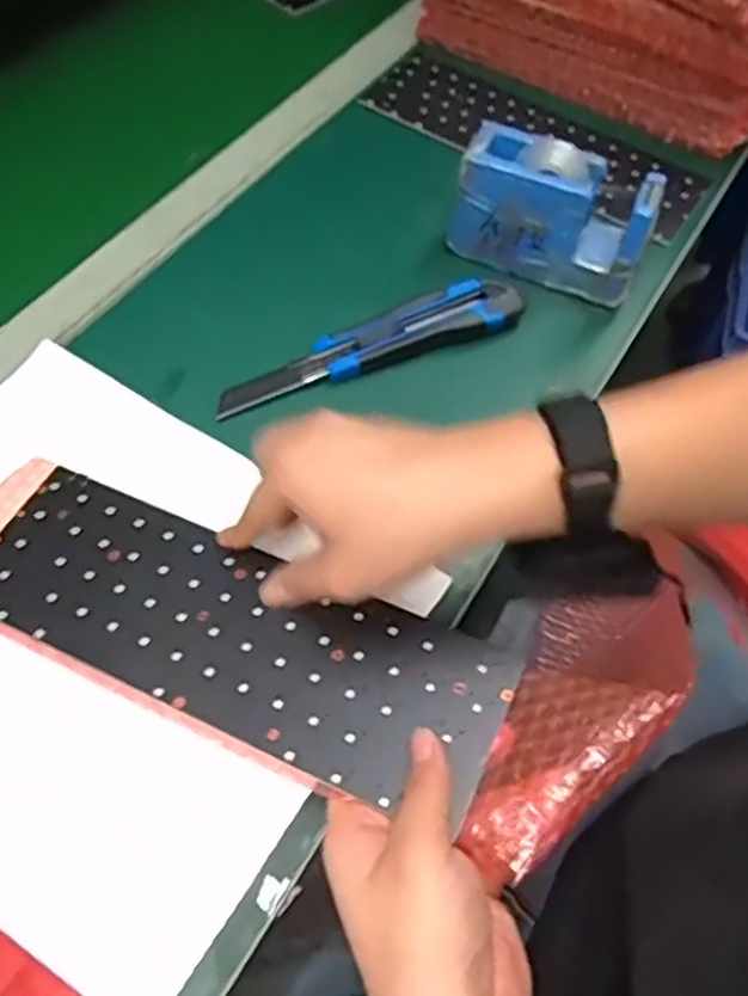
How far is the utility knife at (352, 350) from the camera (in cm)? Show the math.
Edges: (221, 394), (523, 299)
Physical size across the view: about 20.3 cm
Size in the image = sqrt((523 - 221)^2 + (394 - 299)^2) = 317 px
Focal length: about 800 px
Depth = focal length * physical size / size in the image = 800 * 20.3 / 317 = 51.2 cm
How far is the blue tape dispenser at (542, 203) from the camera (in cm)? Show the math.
Edges: (458, 171), (651, 235)
Physical size across the view: about 13.8 cm
Size in the image = sqrt((651 - 458)^2 + (235 - 171)^2) = 203 px
Depth = focal length * physical size / size in the image = 800 * 13.8 / 203 = 54.4 cm
